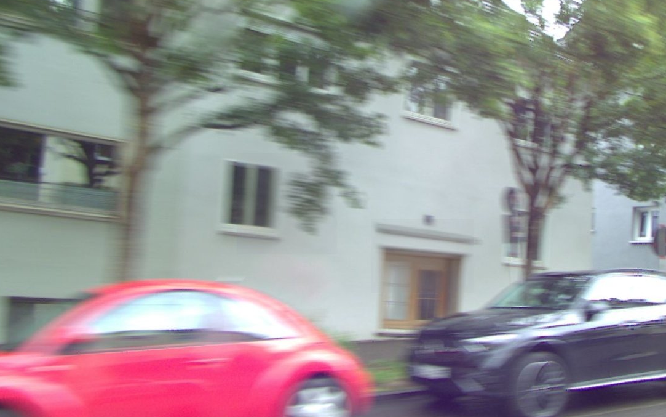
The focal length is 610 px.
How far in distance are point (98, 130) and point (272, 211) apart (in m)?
6.54

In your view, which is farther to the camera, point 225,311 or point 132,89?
point 132,89

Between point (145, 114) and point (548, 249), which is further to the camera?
point (548, 249)

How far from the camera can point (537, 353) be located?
625cm

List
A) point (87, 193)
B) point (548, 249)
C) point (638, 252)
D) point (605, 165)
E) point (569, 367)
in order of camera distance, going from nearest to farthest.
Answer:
1. point (569, 367)
2. point (87, 193)
3. point (605, 165)
4. point (548, 249)
5. point (638, 252)

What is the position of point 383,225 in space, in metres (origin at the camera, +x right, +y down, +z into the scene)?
(1.12, 0.36, 13.17)

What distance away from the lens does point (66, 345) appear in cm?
463

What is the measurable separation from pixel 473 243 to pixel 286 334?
953 centimetres

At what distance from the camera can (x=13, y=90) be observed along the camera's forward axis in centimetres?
1044

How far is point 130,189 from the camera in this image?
293 inches

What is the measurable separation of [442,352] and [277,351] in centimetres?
200

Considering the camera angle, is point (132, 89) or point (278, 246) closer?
point (132, 89)

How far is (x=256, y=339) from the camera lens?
531 centimetres

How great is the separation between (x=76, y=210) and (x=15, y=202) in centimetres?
88

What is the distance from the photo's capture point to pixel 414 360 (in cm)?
680

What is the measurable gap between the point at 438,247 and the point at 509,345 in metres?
8.28

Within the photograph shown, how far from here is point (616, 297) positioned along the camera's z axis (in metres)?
7.51

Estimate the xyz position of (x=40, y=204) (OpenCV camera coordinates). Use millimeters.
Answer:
(-4716, -43, 10464)

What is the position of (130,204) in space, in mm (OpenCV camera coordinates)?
(-2375, -28, 7481)

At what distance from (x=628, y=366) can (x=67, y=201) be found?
907 centimetres

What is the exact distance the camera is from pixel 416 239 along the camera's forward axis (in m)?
14.0

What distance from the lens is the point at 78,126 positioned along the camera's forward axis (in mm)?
10794

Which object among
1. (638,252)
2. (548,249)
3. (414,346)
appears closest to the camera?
(414,346)
